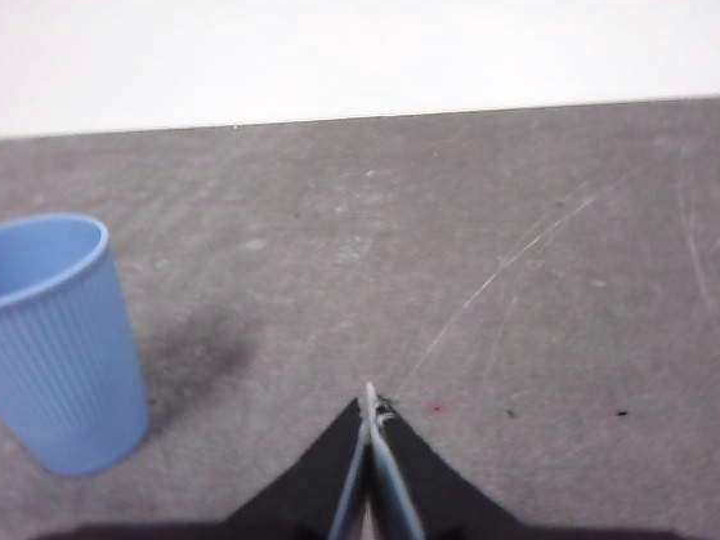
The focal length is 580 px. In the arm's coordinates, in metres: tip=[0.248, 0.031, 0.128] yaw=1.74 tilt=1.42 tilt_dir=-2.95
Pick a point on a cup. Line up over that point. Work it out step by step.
Cup: pixel (41, 339)
Going straight down, the gripper lands: below the picture
Error right in the picture ≈ -0.134 m
Error up in the picture ≈ 0.091 m
Picture right, in the arm's axes = (cos(yaw), sin(yaw)) = (cos(1.74), sin(1.74)) = (-0.168, 0.986)
Picture up, in the arm's axes = (-sin(yaw), cos(yaw)) = (-0.986, -0.168)
Move = error right * picture right + error up * picture up = -0.134 * (-0.168, 0.986) + 0.091 * (-0.986, -0.168) = (-0.067, -0.147) m
New position = tip + move = (0.248, 0.031) + (-0.067, -0.147) = (0.181, -0.116) m
Distance to move = sqrt((-0.067)^2 + (-0.147)^2) = 0.162 m
Lined up before moving (within 0.02 m)? 0.162 >= 0.02, so no
